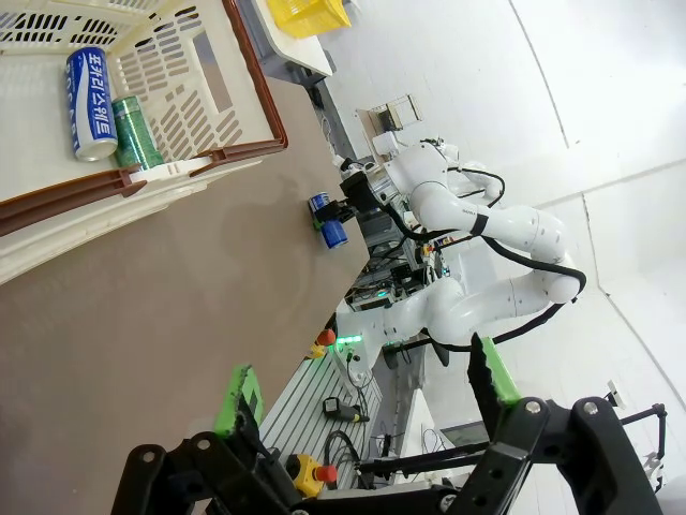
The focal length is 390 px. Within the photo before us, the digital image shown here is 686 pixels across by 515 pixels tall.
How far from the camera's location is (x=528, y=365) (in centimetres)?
370.1

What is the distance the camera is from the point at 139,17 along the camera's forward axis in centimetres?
36.6

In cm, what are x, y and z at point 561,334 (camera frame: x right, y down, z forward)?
(241.8, 78.1, 382.3)

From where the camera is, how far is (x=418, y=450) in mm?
1261

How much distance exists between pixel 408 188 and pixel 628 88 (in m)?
4.210

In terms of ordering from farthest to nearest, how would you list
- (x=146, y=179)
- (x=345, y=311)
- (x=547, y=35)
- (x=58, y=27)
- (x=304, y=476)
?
(x=547, y=35) → (x=345, y=311) → (x=304, y=476) → (x=58, y=27) → (x=146, y=179)

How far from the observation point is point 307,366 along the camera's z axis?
973 millimetres

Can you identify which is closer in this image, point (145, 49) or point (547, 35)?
point (145, 49)

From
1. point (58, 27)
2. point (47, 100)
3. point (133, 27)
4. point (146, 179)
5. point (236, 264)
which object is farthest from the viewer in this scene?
point (236, 264)

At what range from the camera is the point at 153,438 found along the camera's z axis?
1.190 ft

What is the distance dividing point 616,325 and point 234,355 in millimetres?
4254

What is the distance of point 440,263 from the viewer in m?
3.332

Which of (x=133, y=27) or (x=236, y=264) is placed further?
(x=236, y=264)

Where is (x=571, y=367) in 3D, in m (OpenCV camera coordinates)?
(2.272, 1.031, 3.325)

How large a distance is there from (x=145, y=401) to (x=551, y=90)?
4.480 metres

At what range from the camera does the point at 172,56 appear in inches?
15.56

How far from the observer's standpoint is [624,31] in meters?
2.905

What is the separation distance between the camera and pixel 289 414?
84.6 cm

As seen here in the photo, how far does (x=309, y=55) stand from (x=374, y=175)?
0.801m

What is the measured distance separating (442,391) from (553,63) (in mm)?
3814

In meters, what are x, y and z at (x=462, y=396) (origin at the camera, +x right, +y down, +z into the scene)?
(1.239, 1.388, 3.790)

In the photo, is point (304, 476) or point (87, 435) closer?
point (87, 435)

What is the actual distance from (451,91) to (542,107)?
1.037 m
